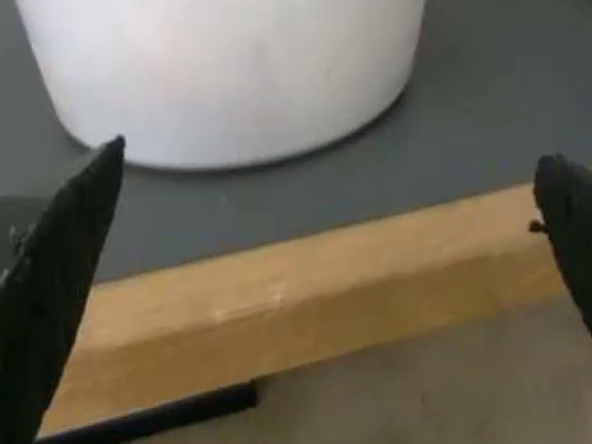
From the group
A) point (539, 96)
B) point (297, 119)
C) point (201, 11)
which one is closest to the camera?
point (201, 11)

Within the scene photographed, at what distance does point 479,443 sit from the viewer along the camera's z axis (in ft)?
3.551

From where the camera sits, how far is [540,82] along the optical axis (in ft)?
0.875

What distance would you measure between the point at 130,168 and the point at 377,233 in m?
0.106

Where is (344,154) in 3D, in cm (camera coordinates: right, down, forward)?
(2.0, -2.2, 22.6)

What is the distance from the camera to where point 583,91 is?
0.842 ft

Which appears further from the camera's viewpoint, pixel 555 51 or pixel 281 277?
pixel 555 51

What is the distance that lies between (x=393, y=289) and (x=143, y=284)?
8.3cm

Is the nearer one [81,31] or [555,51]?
[81,31]

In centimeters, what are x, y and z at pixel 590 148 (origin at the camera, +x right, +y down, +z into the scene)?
(12.2, -2.3, 22.2)

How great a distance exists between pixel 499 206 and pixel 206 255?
0.353 feet

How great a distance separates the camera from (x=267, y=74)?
19.4cm

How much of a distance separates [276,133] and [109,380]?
0.295ft

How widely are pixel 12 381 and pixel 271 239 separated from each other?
4.49 inches

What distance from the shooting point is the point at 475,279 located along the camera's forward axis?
0.618 ft

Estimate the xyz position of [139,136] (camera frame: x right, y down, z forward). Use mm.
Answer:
(-62, -26, 210)

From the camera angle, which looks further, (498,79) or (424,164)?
(498,79)

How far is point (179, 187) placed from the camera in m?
0.214

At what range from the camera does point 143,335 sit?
6.52 inches

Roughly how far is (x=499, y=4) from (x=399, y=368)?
93.7cm

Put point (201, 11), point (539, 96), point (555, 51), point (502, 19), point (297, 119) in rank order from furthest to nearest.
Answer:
1. point (502, 19)
2. point (555, 51)
3. point (539, 96)
4. point (297, 119)
5. point (201, 11)

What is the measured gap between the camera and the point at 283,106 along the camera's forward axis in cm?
20.3

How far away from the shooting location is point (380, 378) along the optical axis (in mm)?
1206
